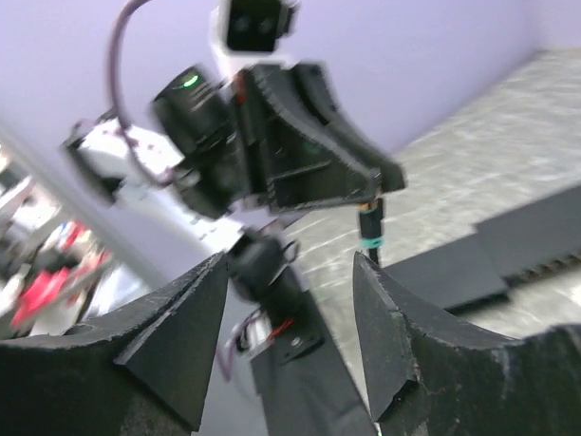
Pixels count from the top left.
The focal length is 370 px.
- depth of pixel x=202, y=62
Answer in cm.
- 65.3 cm
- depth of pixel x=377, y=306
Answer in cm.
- 9.9 cm
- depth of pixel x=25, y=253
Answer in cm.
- 85.1 cm
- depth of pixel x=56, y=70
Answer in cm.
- 62.0 cm
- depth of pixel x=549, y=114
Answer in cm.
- 60.8 cm
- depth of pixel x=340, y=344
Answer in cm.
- 49.2 cm
